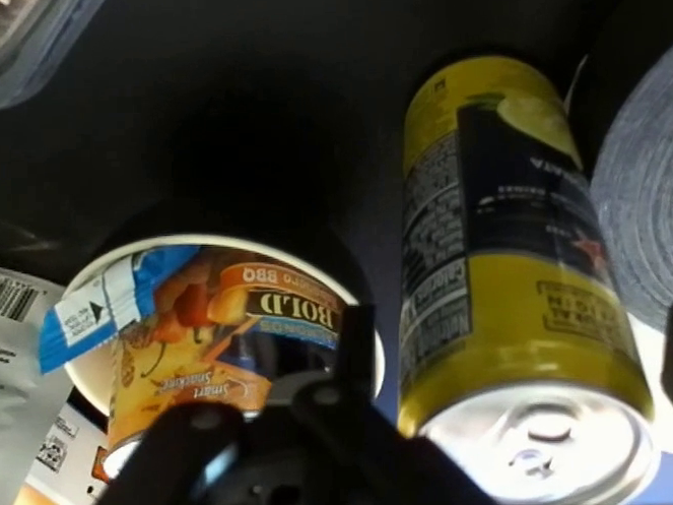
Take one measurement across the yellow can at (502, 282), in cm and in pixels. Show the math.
Real size ~ 5.1 cm
Opposite edges: (403, 282), (613, 282)
Apparent size = 613 - 403 = 210 px
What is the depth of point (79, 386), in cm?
27.3
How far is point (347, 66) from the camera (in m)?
0.26
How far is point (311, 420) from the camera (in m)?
0.12
